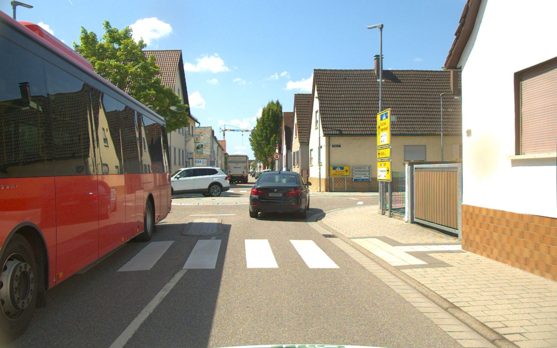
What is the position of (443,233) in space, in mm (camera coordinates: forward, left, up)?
(11342, -3887, -1432)

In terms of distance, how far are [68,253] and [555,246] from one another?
620cm

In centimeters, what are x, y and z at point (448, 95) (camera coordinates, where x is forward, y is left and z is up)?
(3559, -1256, 551)

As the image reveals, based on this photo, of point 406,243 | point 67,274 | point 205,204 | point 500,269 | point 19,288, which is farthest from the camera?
point 205,204

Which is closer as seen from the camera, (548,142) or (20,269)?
(20,269)

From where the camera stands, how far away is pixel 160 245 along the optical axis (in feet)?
31.5

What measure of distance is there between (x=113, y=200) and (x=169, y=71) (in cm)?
4270

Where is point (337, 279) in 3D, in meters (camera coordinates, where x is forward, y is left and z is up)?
(6.69, -0.78, -1.47)

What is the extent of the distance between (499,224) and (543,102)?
80.8 inches

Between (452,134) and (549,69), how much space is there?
90.7ft

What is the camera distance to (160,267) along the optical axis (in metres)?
7.45

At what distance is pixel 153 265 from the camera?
25.2 ft

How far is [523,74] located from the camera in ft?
23.3

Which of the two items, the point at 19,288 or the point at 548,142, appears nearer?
the point at 19,288

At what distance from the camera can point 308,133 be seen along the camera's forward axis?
40.0 m

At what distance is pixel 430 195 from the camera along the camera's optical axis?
1215 centimetres

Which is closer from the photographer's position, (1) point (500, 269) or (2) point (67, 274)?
(2) point (67, 274)

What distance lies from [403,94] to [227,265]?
30.5 m

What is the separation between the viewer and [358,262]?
314 inches

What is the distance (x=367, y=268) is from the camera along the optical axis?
7.53 metres

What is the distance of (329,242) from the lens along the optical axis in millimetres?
10146

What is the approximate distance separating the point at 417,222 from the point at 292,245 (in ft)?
16.9

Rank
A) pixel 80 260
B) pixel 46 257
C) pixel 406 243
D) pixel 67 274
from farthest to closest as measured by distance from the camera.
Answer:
pixel 406 243
pixel 80 260
pixel 67 274
pixel 46 257
